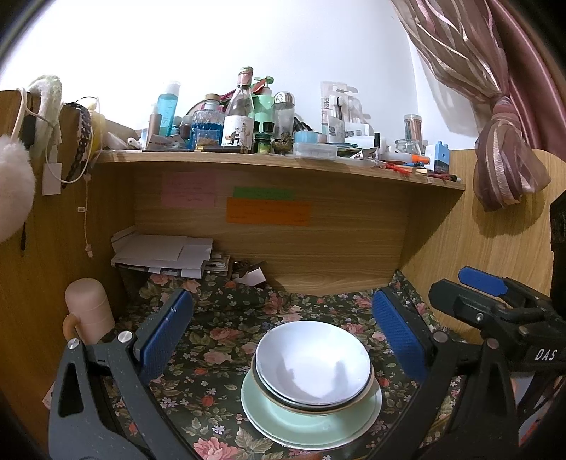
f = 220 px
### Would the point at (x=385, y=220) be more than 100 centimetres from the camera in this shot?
No

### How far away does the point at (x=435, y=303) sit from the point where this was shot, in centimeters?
9.9

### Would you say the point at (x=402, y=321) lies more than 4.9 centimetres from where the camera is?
Yes

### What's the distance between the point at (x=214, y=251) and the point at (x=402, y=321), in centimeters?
50.2

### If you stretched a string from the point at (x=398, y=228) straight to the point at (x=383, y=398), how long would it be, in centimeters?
47.8

